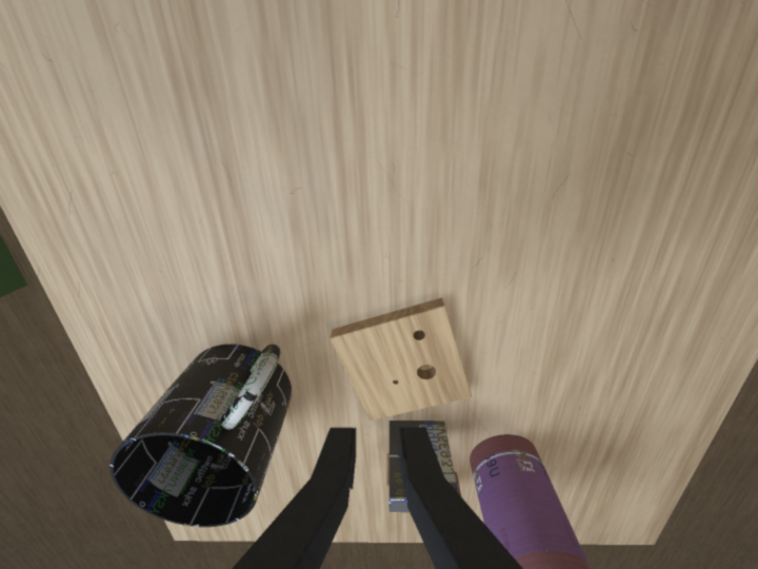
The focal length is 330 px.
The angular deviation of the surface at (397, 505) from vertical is 90°.
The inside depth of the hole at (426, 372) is 1.1 cm.
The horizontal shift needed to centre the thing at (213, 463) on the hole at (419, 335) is 14.8 cm.
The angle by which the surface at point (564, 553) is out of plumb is 1°.
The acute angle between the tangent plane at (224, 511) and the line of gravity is 0°.
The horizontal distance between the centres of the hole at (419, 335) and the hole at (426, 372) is 3.2 cm.
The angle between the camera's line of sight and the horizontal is 65°.
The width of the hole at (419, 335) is 0.8 cm.
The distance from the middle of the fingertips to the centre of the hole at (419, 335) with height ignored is 3.1 cm.
